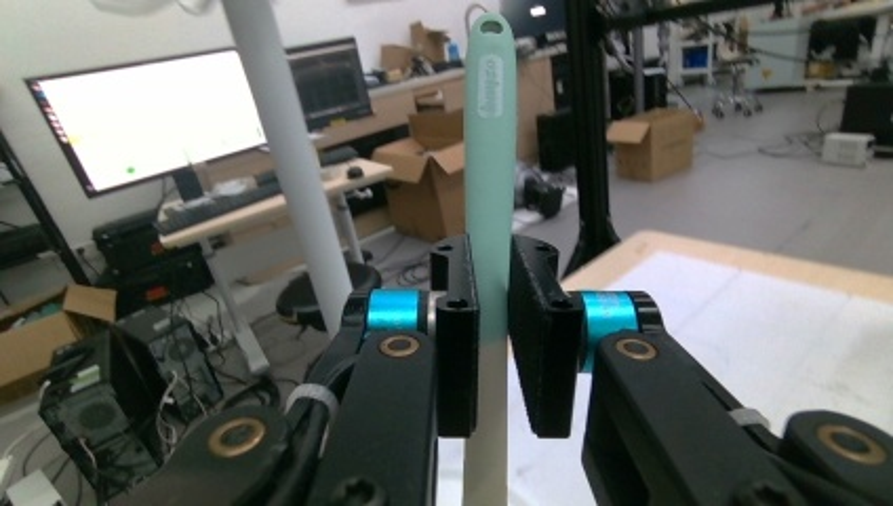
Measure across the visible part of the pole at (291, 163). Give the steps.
Physical size ~ 2.0 cm
Edge pixels: (276, 168), (316, 155)
Size in pixels = sqrt((316 - 276)**2 + (168 - 155)**2) = 42 px
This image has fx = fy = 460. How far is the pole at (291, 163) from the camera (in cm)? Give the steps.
Distance = focal length * physical size / size in pixels = 460 * 2.0 / 42 = 21.9 cm
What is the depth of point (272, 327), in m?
2.136
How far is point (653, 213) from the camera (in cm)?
255.5
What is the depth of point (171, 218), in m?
1.529
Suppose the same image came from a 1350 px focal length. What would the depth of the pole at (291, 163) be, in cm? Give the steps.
Distance = focal length * physical size / size in pixels = 1350 * 2.0 / 42 = 64.3 cm
